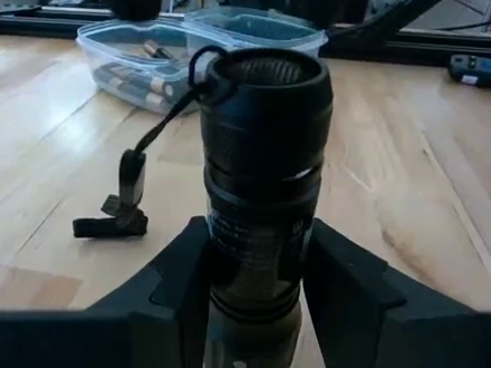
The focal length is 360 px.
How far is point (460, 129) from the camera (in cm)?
28.8
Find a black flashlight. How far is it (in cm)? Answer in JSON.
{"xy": [266, 127], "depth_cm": 6.6}
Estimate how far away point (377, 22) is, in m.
0.409
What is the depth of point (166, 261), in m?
0.076
